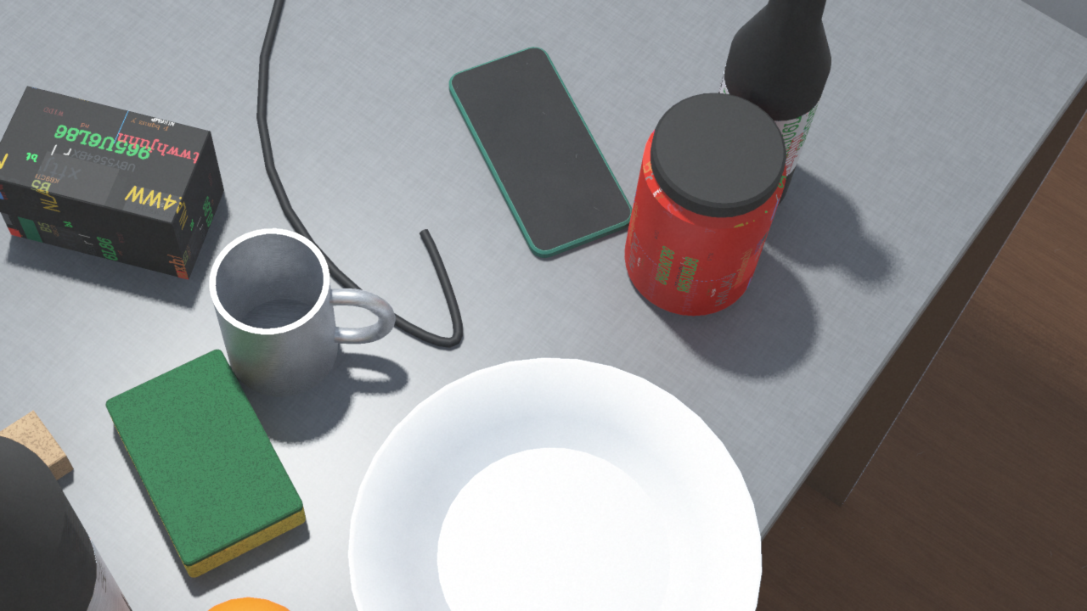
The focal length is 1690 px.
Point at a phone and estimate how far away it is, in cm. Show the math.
Position in the image: (540, 152)
Edge pixels: (492, 175), (587, 126)
Size in pixels = √((587 − 492)² + (175 − 126)²) = 107 px
Actual size ≈ 7.3 cm
Depth = focal length × actual size ÷ size in pixels = 1690 × 7.3 ÷ 107 = 115.3 cm
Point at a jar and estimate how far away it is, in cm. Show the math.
Position in the image: (704, 203)
Edge pixels: (637, 187), (771, 221)
Size in pixels = √((771 − 637)² + (221 − 187)²) = 138 px
Actual size ≈ 7.9 cm
Depth = focal length × actual size ÷ size in pixels = 1690 × 7.9 ÷ 138 = 96.7 cm
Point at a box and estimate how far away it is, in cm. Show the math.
Position in the image: (108, 182)
Edge pixels: (89, 253), (126, 110)
Size in pixels = √((126 − 89)² + (253 − 110)²) = 148 px
Actual size ≈ 9.5 cm
Depth = focal length × actual size ÷ size in pixels = 1690 × 9.5 ÷ 148 = 108.5 cm
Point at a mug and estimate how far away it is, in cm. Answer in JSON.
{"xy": [279, 297], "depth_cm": 104.8}
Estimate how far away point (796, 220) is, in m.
1.10
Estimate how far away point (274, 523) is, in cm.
96.4
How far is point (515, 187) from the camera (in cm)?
109.0
